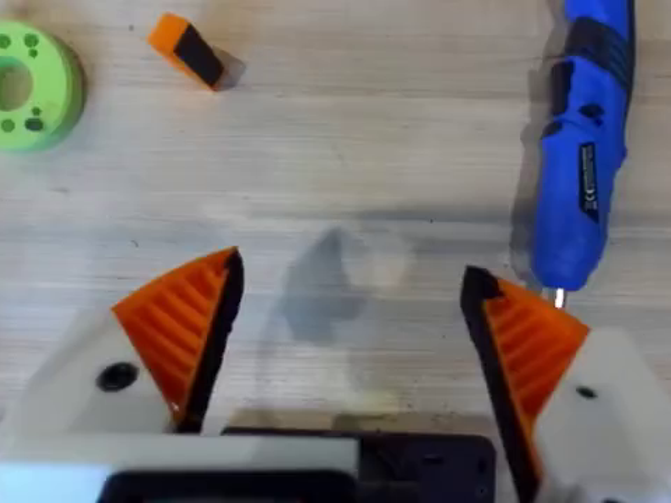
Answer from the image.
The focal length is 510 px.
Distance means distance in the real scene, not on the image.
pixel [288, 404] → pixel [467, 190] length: 20.2 centimetres
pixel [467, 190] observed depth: 36.4 centimetres
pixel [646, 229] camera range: 36.1 centimetres
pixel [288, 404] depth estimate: 37.5 centimetres
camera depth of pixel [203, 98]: 36.7 centimetres
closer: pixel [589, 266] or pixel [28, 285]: pixel [589, 266]
